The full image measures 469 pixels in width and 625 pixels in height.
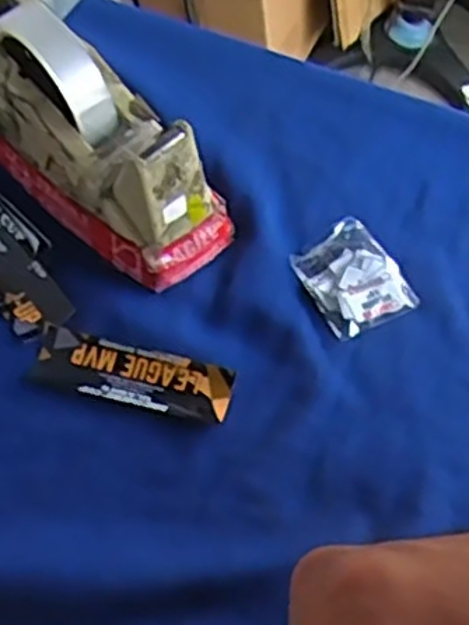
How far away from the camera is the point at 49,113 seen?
0.525 meters

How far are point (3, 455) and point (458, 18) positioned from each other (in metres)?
1.506

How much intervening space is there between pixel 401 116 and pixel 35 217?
279 mm

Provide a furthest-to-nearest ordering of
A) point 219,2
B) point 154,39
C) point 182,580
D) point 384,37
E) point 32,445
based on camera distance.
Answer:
point 384,37 → point 219,2 → point 154,39 → point 32,445 → point 182,580

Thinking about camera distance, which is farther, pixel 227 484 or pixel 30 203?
pixel 30 203

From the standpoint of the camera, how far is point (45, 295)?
54.8cm

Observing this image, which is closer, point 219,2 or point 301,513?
point 301,513

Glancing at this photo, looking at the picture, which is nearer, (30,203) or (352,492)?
(352,492)

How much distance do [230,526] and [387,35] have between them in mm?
1330

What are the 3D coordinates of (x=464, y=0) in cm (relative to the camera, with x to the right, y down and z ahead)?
(46.0, -62.4, 168.9)

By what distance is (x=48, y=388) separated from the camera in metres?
0.518

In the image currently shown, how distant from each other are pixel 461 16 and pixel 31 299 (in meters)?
1.424

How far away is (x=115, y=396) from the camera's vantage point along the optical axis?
511 millimetres

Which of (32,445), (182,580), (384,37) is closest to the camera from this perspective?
(182,580)

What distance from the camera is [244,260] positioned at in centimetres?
56.0

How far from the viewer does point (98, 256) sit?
1.843 ft

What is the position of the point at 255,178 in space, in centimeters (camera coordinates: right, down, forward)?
(1.5, -9.4, 59.3)

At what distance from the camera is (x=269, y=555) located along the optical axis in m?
0.456

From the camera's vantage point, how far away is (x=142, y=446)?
1.632ft

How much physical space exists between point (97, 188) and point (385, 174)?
205 mm

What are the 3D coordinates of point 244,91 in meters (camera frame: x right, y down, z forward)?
(0.008, -0.168, 0.642)

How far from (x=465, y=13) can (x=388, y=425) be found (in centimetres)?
141.7

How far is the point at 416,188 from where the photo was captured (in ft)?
1.930
